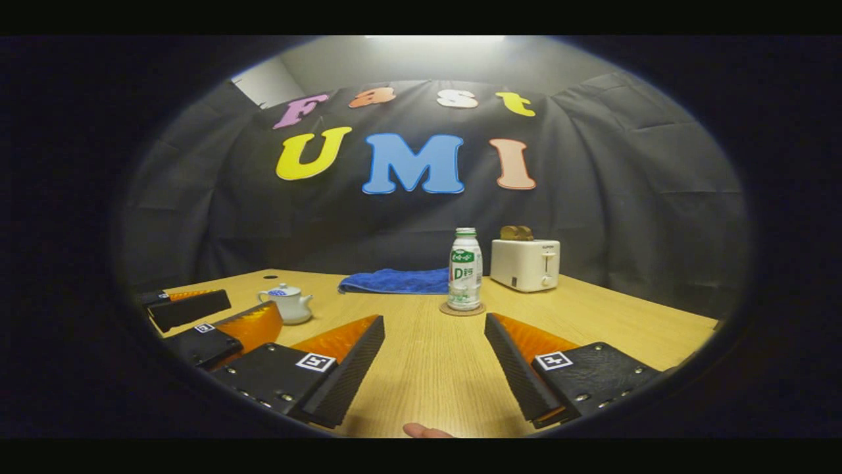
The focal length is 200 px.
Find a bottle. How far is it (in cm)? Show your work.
Position in the image: (466, 254)
Edge pixels: (449, 268), (482, 269)
Size in pixels = sqrt((482 - 449)^2 + (269 - 268)^2) = 33 px
Physical size: about 6.3 cm
Distance from the camera = focal length * physical size / size in pixels = 200 * 6.3 / 33 = 38.2 cm
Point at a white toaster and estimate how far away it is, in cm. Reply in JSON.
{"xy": [524, 259], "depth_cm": 45.5}
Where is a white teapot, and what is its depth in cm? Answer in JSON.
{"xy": [293, 308], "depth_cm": 27.0}
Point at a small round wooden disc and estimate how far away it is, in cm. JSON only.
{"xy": [445, 308], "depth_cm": 38.0}
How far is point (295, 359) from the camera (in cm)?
6.3
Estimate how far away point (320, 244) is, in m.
0.664
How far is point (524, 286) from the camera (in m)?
0.454
